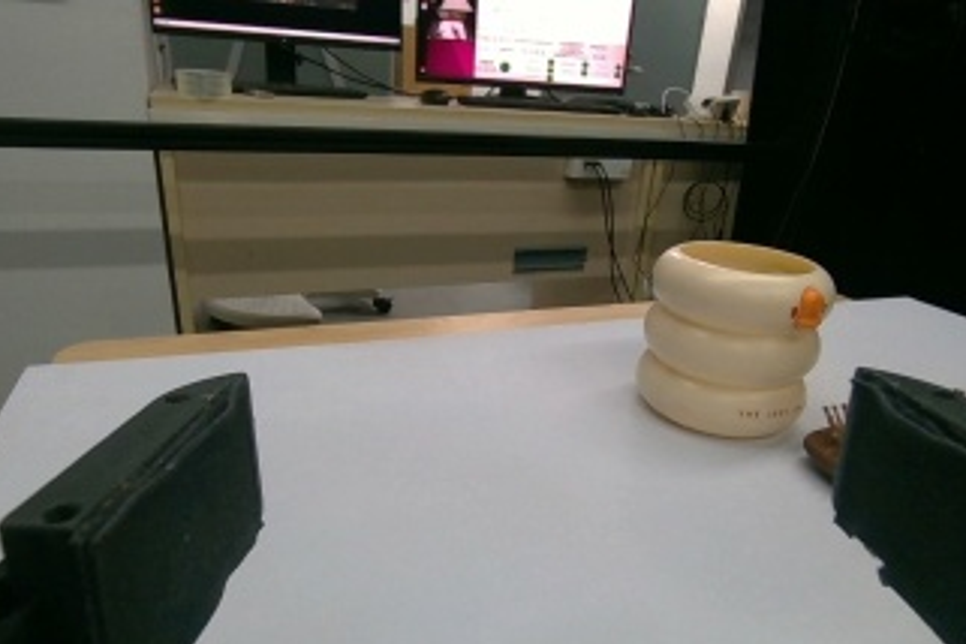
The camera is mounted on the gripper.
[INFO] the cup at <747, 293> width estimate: 9.9 cm
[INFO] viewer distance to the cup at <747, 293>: 35.1 cm
